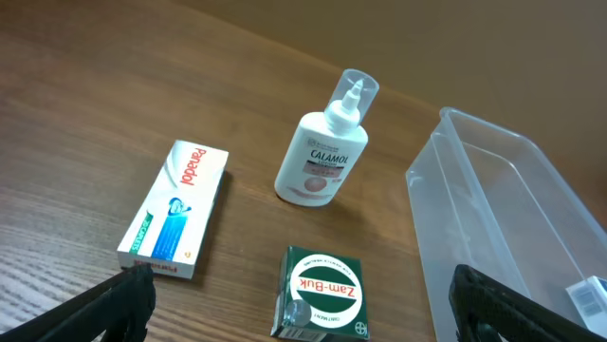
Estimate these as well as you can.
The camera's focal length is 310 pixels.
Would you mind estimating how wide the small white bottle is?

6.0 centimetres

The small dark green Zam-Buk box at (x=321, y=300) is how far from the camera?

22.0 centimetres

